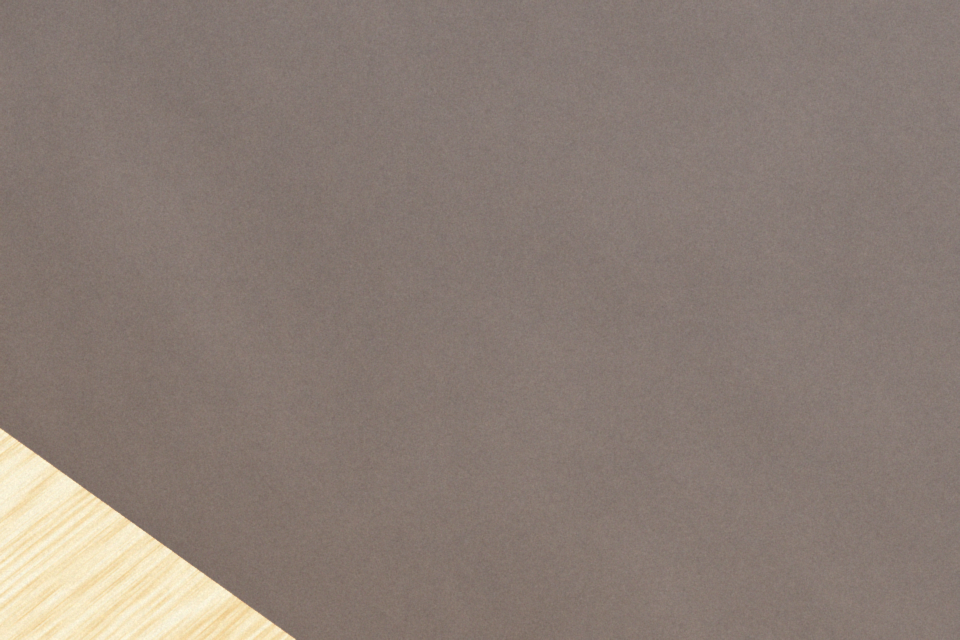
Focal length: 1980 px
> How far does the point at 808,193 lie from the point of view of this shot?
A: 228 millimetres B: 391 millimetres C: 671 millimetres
A
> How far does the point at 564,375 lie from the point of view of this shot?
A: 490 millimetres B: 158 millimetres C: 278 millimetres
C
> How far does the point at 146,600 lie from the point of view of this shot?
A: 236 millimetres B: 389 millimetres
B
